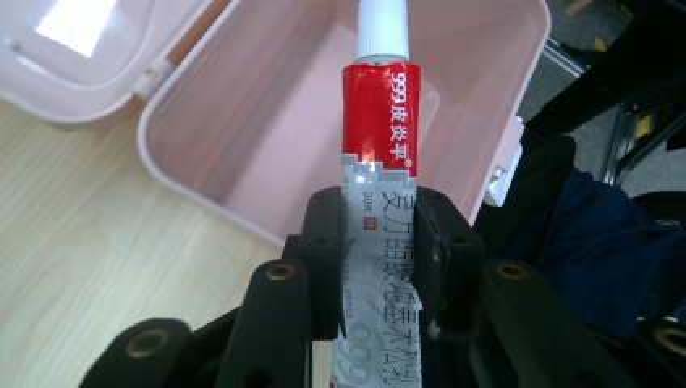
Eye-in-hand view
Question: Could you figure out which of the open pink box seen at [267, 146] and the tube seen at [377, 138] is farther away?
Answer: The open pink box is further away.

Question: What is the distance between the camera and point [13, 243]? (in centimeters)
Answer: I'd say 22.8 centimeters.

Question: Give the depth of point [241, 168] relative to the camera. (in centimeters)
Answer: It's about 27.7 centimeters away.

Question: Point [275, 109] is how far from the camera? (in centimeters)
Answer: 29.2 centimeters, roughly.

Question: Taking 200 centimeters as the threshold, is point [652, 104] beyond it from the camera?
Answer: No.

